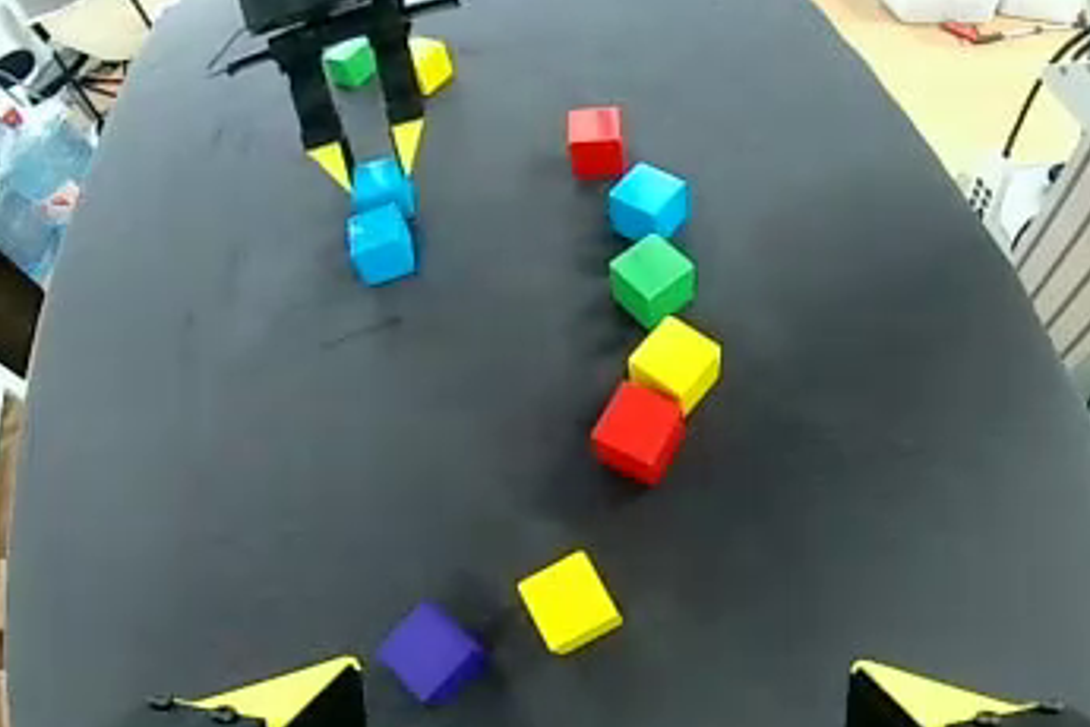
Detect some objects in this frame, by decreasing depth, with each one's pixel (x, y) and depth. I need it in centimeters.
1. green cube: [349, 64], 43.0 cm
2. yellow cube: [434, 67], 42.0 cm
3. blue cube: [380, 181], 35.7 cm
4. red cube: [595, 143], 35.5 cm
5. blue cube: [380, 244], 34.2 cm
6. blue cube: [649, 200], 33.0 cm
7. green cube: [652, 279], 31.2 cm
8. yellow cube: [677, 361], 29.2 cm
9. red cube: [639, 434], 28.2 cm
10. yellow cube: [570, 605], 25.7 cm
11. purple cube: [428, 649], 25.4 cm

